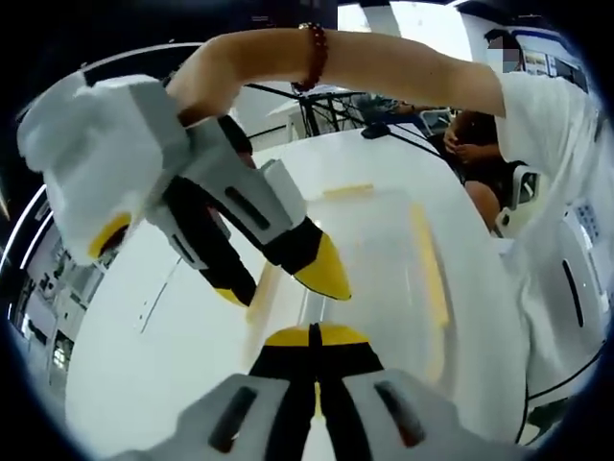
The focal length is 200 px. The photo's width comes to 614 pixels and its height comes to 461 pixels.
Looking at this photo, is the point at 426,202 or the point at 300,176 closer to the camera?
the point at 426,202

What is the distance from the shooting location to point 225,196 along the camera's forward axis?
0.083 meters

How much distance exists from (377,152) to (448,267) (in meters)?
0.336

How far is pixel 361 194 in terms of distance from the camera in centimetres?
33.4

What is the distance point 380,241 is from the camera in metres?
0.250

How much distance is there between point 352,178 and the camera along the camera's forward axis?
1.245 feet

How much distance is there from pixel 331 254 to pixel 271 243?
0.103 feet

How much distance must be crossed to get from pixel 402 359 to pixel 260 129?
179.51 inches

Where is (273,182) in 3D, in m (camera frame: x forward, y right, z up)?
(0.081, -0.016, 0.019)

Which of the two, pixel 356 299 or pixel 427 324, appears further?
pixel 356 299

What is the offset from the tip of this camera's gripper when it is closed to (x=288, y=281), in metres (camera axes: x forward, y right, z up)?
(0.123, -0.027, -0.015)

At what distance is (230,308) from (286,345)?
191 mm

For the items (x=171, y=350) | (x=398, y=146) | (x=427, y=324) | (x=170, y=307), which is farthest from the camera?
(x=398, y=146)

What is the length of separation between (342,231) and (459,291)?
0.175 metres

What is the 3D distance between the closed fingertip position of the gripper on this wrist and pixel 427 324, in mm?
125

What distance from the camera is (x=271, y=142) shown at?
3383mm

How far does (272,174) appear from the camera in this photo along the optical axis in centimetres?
8.0

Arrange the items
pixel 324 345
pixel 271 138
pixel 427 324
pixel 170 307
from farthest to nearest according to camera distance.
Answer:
pixel 271 138, pixel 170 307, pixel 427 324, pixel 324 345

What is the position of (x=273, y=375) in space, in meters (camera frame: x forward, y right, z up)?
(0.057, -0.013, -0.051)

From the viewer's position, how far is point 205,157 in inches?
2.83

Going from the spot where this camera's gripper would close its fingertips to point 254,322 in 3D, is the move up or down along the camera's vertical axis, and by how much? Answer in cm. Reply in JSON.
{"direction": "down", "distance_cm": 5.8}

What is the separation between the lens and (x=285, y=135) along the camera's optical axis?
3.409m

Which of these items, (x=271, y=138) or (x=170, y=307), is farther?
(x=271, y=138)

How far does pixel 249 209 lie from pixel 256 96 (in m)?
4.437

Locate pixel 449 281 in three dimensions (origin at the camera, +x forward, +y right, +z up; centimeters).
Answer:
(17.8, 14.9, -5.6)

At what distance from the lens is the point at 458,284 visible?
0.560ft

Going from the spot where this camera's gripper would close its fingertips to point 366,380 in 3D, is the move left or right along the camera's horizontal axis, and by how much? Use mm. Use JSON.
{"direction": "right", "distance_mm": 20}
